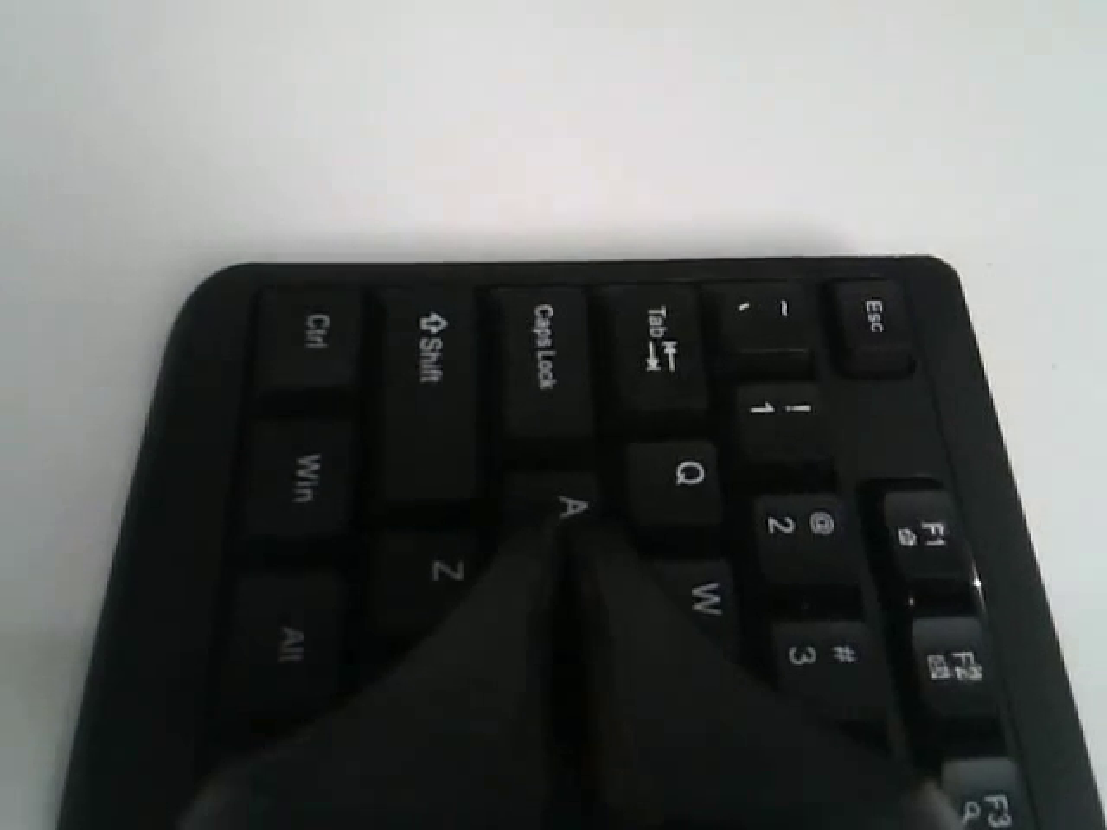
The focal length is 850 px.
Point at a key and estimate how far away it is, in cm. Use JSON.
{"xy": [301, 471], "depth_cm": 12.9}
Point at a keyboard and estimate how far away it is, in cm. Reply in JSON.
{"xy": [782, 424], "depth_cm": 13.7}
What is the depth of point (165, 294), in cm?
15.6
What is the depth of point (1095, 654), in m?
0.149
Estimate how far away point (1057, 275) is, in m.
0.180
